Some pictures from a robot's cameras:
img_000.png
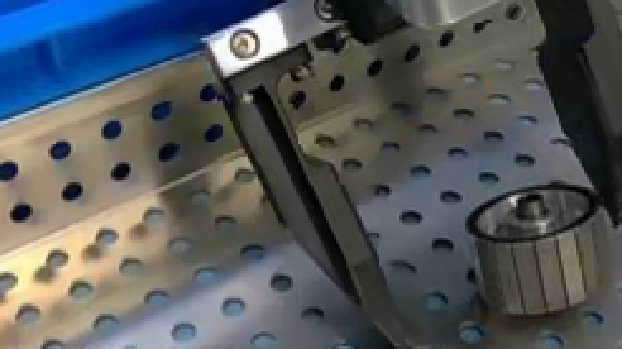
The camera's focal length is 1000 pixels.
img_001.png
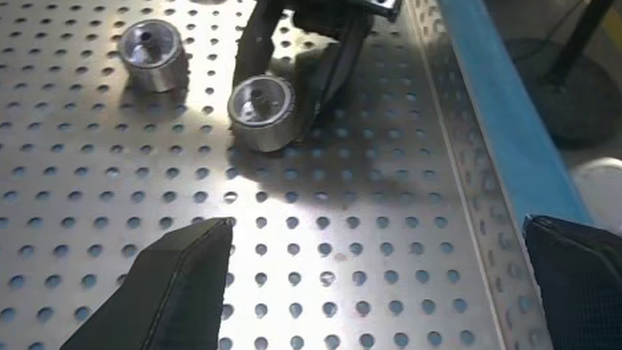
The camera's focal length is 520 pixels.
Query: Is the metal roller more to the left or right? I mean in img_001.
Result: left
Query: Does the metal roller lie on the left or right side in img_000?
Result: right
